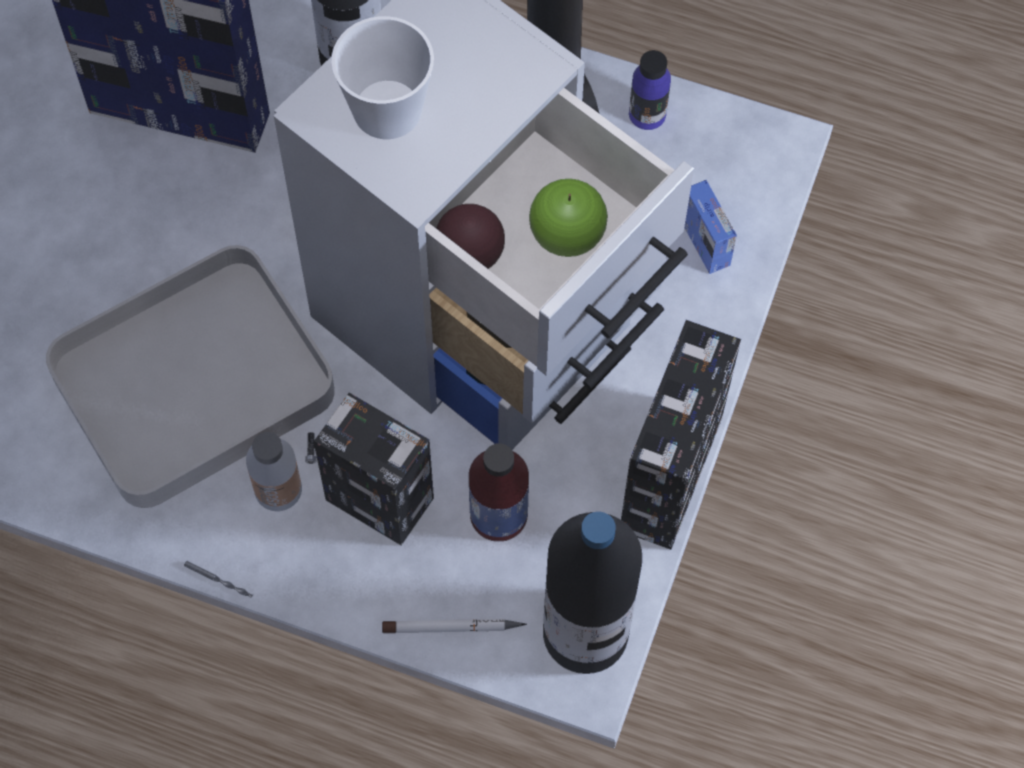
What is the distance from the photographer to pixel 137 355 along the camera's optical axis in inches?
91.16

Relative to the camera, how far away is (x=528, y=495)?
2.187 m

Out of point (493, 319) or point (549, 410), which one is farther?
point (549, 410)

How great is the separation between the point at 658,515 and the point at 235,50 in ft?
2.134

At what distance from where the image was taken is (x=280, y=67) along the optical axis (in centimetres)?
246.8

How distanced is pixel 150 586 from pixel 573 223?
1099 millimetres

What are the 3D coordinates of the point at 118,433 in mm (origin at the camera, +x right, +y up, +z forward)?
(-417, -52, 2279)

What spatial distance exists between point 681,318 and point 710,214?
0.389ft

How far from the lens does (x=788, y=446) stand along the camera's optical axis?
294.2cm

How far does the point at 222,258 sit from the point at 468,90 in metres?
0.482

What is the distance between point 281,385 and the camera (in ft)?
7.553

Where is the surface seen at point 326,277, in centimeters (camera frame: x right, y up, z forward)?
(-19.0, 10.9, 219.8)

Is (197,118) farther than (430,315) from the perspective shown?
Yes

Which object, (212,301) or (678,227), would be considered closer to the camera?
(678,227)

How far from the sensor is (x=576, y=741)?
2773mm

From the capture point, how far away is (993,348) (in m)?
3.004

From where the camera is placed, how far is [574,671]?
2.176 metres
